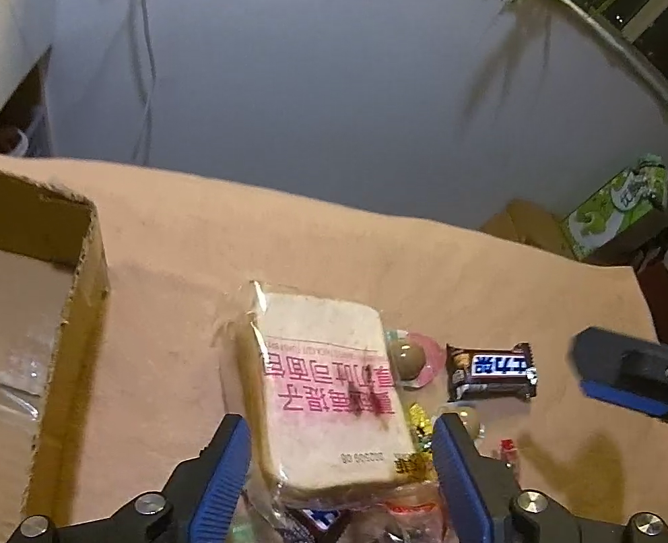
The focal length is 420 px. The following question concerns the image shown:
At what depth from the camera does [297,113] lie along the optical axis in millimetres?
671

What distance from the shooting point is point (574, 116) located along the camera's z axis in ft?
2.188

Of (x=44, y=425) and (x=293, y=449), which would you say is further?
(x=293, y=449)

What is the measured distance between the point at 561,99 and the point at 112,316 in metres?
0.773

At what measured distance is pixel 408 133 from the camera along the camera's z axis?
72.1 centimetres

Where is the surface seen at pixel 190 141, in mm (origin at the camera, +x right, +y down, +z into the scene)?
(-258, -241, 697)

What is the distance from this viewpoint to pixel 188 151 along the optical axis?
2.350 ft

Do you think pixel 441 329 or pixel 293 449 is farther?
pixel 441 329

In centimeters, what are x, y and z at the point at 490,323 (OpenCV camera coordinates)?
(12.1, 3.9, 30.3)

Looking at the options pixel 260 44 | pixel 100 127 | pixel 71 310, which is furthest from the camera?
pixel 100 127

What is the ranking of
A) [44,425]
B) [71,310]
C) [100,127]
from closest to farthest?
1. [44,425]
2. [71,310]
3. [100,127]

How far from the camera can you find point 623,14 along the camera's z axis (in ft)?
3.508

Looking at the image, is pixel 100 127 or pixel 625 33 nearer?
pixel 100 127

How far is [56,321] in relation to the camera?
0.603 ft

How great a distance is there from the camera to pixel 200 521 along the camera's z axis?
69 millimetres

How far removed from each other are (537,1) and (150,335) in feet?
2.188

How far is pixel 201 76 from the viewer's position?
0.588 metres

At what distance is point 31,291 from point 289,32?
1.692ft

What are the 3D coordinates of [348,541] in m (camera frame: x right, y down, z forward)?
(0.007, 0.141, 0.185)

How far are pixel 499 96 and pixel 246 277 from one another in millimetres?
614

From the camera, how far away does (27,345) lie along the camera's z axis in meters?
0.171

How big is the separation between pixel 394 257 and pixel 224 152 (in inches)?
21.29

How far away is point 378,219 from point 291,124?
0.447m
